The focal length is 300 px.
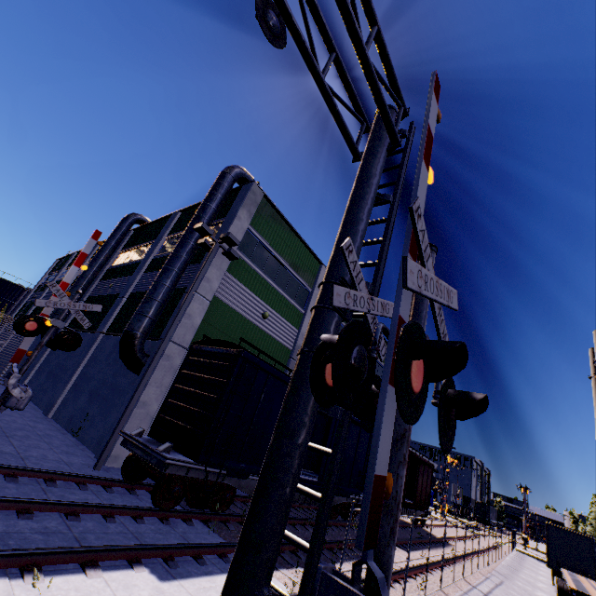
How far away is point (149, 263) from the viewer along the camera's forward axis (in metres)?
20.2

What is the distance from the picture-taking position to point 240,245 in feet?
54.4

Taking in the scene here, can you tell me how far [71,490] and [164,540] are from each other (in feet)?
9.87

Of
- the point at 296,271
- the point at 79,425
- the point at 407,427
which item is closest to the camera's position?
the point at 407,427

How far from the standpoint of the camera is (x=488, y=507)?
6034cm

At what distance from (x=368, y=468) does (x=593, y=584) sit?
25691 millimetres

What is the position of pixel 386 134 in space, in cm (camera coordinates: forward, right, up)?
(563, 166, 309)

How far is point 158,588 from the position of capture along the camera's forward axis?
4.99 m

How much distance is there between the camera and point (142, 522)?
284 inches

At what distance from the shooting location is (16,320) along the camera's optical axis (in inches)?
389

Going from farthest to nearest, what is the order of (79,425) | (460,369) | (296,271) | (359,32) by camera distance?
(296,271)
(79,425)
(359,32)
(460,369)

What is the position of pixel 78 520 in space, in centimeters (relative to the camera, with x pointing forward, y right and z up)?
(625, -460, -466)

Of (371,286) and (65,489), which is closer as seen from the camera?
(371,286)

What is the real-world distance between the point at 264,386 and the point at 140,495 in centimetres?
483

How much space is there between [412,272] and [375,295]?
203 centimetres

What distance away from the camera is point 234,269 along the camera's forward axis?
52.5 feet

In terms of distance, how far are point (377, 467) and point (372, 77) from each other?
528 cm

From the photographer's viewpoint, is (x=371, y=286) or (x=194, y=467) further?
(x=194, y=467)

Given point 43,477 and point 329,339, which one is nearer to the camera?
point 329,339

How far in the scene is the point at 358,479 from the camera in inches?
608

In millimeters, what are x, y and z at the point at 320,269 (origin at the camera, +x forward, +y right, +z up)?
(22172, 1698, 2113)

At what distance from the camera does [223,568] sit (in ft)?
21.1

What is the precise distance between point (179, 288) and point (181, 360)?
4.17m
